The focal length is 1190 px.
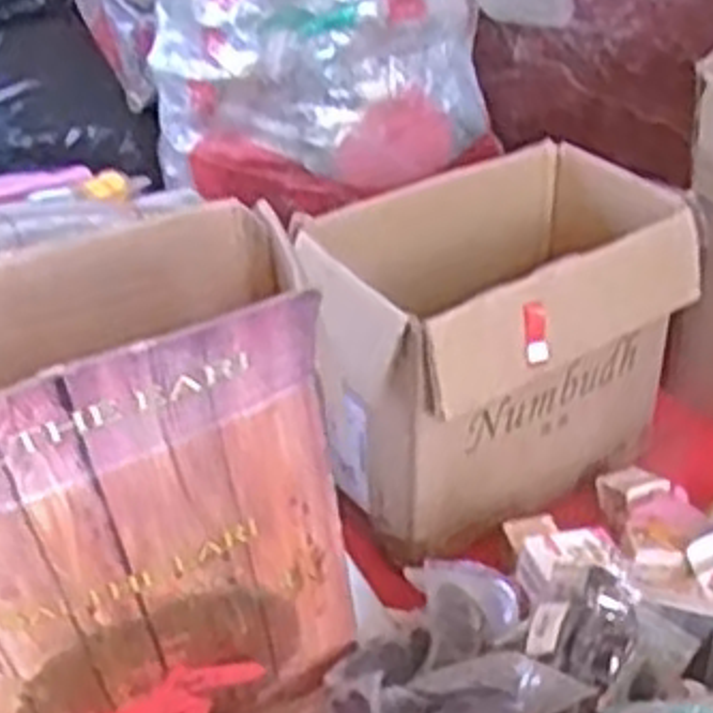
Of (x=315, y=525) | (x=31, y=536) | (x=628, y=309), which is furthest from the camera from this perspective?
(x=628, y=309)

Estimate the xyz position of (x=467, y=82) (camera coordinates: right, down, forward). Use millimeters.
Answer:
(145, -357, 1555)

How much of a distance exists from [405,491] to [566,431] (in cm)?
20.8

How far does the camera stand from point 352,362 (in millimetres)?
1132

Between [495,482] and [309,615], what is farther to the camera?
[495,482]

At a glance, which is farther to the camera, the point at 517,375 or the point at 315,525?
the point at 517,375

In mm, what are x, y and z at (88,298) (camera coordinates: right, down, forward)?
(-209, -45, 940)

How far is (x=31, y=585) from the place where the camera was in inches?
30.24

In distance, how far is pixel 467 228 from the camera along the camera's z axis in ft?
4.376

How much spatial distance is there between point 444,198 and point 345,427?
0.954 ft

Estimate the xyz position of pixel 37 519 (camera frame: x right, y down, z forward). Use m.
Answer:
(-0.193, 0.099, 0.727)

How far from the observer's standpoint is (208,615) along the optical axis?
0.865 m

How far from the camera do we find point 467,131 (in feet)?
5.008

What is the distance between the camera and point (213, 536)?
0.815 meters

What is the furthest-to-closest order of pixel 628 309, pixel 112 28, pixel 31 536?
pixel 112 28 > pixel 628 309 > pixel 31 536

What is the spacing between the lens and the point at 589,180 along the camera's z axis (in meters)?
1.376

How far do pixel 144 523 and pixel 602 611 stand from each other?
1.167 ft

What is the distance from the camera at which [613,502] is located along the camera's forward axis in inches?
48.86

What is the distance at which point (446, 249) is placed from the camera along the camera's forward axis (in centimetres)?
133.0

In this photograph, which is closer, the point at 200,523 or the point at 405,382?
the point at 200,523

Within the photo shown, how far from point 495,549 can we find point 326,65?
1.905ft

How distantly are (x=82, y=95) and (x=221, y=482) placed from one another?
3.341ft

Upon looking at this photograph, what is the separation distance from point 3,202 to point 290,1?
1.268 feet
